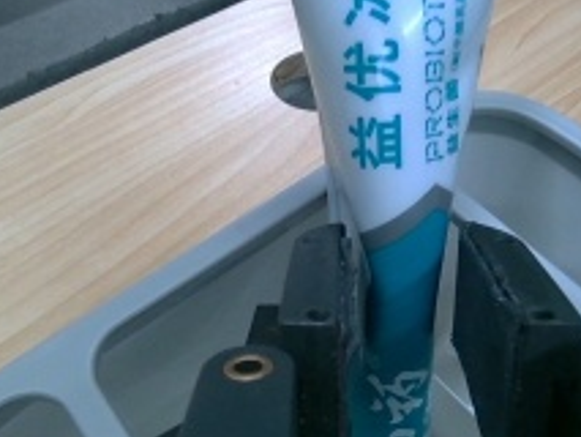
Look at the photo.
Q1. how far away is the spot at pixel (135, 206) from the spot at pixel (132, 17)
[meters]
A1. 1.257 m

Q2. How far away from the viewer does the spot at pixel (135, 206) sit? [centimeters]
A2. 26.9 cm

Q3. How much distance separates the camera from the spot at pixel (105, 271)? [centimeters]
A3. 24.9 cm

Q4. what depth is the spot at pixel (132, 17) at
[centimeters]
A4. 140.5 cm

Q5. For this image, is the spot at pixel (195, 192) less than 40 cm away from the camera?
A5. Yes

